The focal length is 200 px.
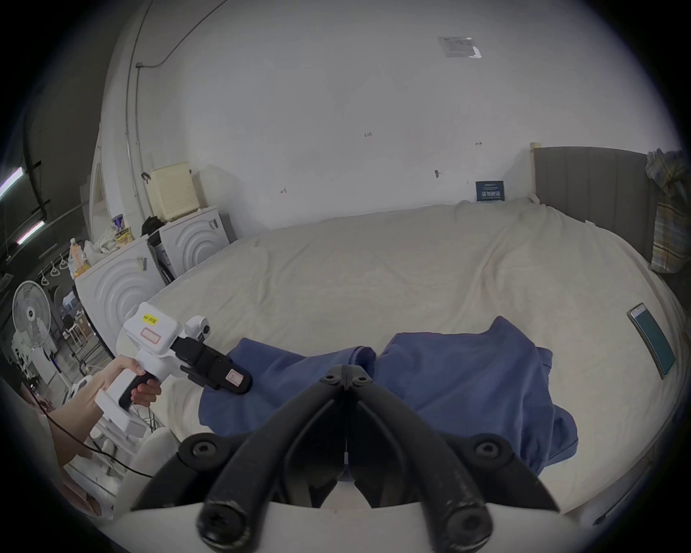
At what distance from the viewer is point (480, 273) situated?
346 mm

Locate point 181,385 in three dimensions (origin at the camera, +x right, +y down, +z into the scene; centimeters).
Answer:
(-30.1, 20.1, 26.0)

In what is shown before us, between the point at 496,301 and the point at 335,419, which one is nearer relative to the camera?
the point at 335,419

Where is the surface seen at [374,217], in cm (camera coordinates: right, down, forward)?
(14.3, -28.2, 95.3)

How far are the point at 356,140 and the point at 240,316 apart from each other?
1090 mm

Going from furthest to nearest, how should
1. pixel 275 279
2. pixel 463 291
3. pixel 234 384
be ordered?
1. pixel 275 279
2. pixel 463 291
3. pixel 234 384

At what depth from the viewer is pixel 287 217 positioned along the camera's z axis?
1389mm

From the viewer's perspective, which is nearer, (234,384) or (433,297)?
(234,384)

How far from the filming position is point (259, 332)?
0.36m

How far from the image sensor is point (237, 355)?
10.78 inches

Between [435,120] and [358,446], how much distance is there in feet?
4.18

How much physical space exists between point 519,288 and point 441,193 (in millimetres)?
914

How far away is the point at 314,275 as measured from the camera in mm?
519

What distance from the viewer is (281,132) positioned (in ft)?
3.58

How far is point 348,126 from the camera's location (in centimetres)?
97.6

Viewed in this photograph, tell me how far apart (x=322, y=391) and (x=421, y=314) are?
0.27m

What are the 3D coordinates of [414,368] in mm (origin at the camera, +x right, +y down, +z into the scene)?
(76, 100, 201)

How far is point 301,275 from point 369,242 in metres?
0.24

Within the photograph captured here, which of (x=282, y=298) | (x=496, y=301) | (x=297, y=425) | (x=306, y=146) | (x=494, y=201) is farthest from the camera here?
(x=306, y=146)

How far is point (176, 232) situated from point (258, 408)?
140.6cm

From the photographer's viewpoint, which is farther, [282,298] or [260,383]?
[282,298]

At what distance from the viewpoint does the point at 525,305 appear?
240 mm

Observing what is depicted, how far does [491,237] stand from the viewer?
464 millimetres
